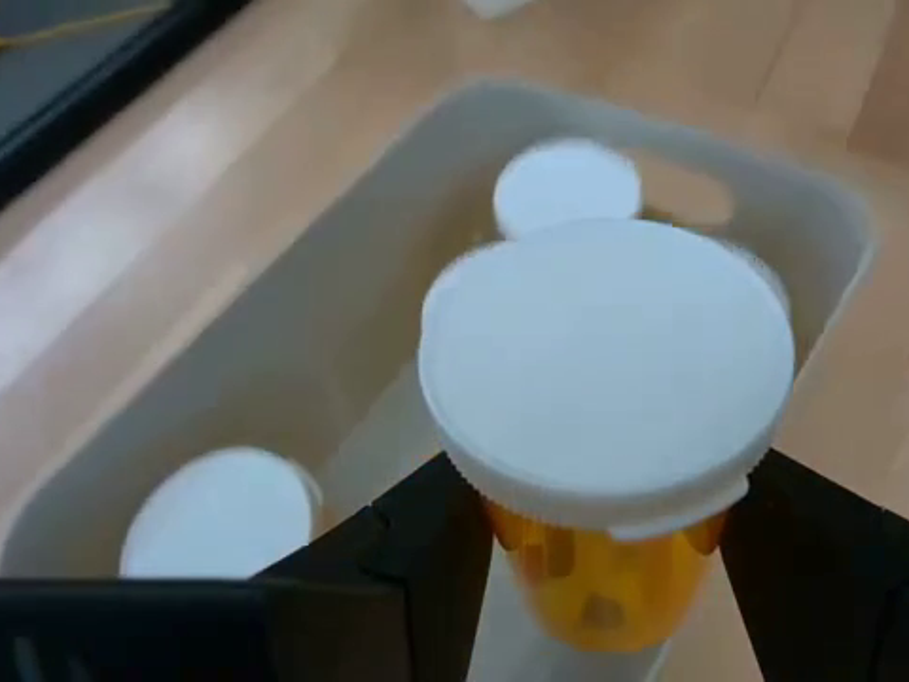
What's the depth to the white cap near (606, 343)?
It's roughly 75 mm from the lens.
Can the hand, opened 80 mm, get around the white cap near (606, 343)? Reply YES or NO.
YES
